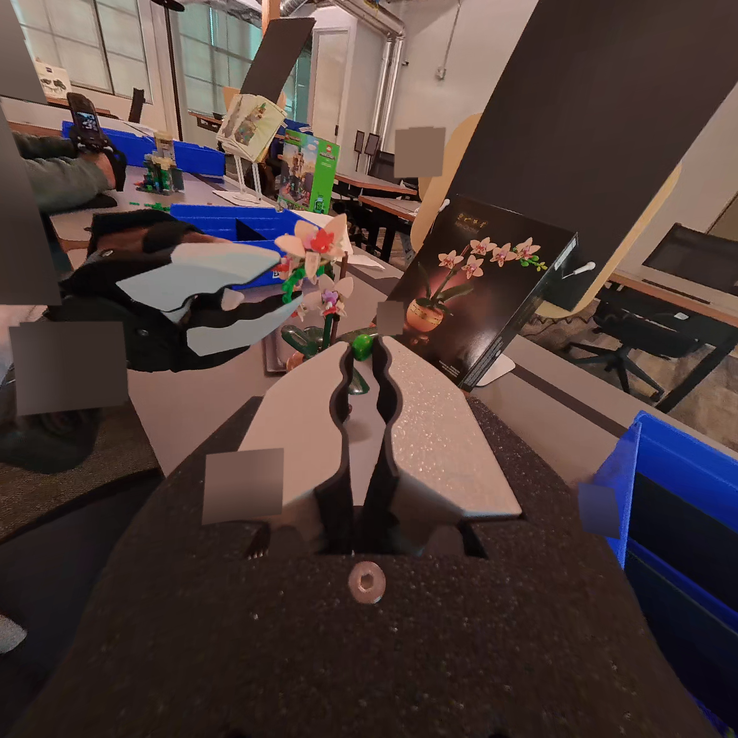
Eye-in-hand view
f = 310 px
(1) dist the lego orchid @ column 331, row 295 to the blue bin @ column 678, row 499? Tell me briefly.
Solution: That's roughly 38.8 cm.
(2) Where along the depth axis is the spot at pixel column 329, row 265, counting from the camera? Tell me briefly.
Solution: 25.1 cm from the camera.
(3) Looking at this photo, what's the depth of the lego orchid @ column 331, row 295? Tell me briefly.
Solution: Roughly 28.2 cm.
(4) Looking at this photo, is the pink flower @ column 315, row 243 or the dark orchid box @ column 491, row 295 farther from where the picture was taken? Tell me briefly.
Solution: The dark orchid box is the farther one.
(5) Camera-to-blue bin @ column 678, row 499 range? Tell me briefly.
Solution: I'd say 30.1 cm.
(6) Could you estimate how far the spot at pixel column 406, row 540 is from the camera? Use a full sentence.
Solution: The camera is 29.4 cm from the spot at pixel column 406, row 540.
(7) Quick sanity check: the spot at pixel column 93, row 42 more than 300 cm out from the camera?
Solution: yes
